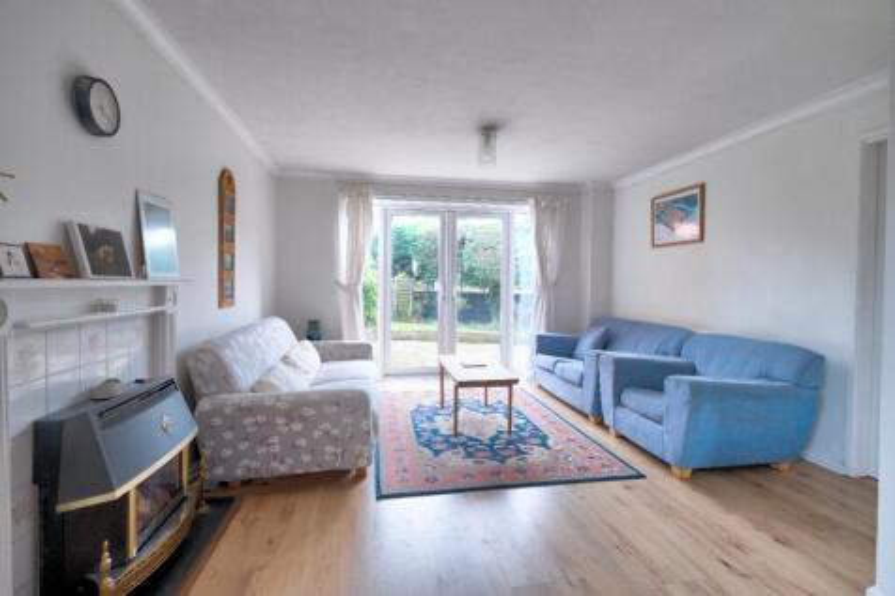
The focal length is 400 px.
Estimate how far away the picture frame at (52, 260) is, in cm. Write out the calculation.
Opposite edges: (24, 243), (74, 276)
Real size ~ 19.7 cm
Size in the image = sqrt((74 - 24)**2 + (276 - 243)**2) = 60 px
Distance = focal length * real size / size in the image = 400 * 19.7 / 60 = 131.3 cm
